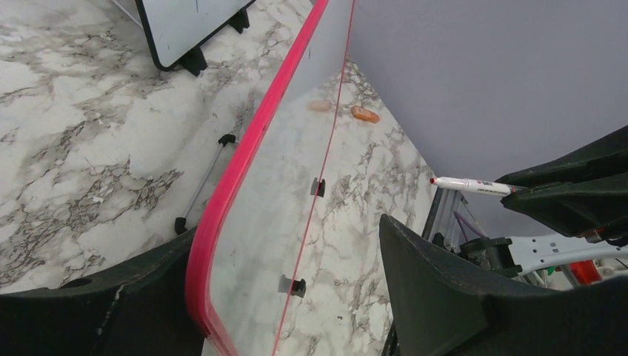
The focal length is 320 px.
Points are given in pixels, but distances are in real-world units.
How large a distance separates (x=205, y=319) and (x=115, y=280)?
32 mm

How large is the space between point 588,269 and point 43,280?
0.945 metres

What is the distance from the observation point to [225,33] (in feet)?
1.692

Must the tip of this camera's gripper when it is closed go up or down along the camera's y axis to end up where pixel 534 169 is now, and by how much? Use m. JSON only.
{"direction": "up", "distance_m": 0.029}

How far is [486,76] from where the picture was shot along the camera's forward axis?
2.306 ft

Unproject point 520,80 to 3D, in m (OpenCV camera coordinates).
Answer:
(0.436, -0.216, 0.678)

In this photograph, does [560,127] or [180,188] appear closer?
[180,188]

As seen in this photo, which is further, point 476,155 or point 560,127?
point 476,155

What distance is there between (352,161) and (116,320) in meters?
0.565

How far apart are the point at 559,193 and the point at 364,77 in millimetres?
619

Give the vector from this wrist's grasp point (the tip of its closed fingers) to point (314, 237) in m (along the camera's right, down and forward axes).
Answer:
(0.003, 0.063, 0.324)

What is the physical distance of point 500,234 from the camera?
88.6 centimetres

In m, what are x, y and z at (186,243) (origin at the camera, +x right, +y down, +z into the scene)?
(-0.042, 0.020, 0.103)

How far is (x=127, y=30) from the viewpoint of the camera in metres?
0.399

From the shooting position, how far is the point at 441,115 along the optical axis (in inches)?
31.07

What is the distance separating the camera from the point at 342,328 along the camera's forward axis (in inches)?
17.40

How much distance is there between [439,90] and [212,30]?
53.6 centimetres

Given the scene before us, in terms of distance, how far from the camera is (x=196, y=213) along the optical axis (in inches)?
14.43

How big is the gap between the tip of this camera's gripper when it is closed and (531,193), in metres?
0.190

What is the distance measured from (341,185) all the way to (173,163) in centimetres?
28.5

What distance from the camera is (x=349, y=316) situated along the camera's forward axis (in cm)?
45.9

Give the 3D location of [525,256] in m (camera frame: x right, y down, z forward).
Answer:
(0.351, 0.125, 0.534)

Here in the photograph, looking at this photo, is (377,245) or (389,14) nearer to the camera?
(377,245)

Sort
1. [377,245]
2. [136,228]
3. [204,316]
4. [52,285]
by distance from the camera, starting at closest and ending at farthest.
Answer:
[204,316]
[52,285]
[136,228]
[377,245]

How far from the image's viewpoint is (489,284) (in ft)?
0.231

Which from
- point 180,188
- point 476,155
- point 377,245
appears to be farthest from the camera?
point 476,155

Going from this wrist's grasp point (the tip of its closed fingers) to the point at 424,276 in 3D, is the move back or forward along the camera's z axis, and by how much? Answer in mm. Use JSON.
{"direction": "back", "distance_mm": 64}
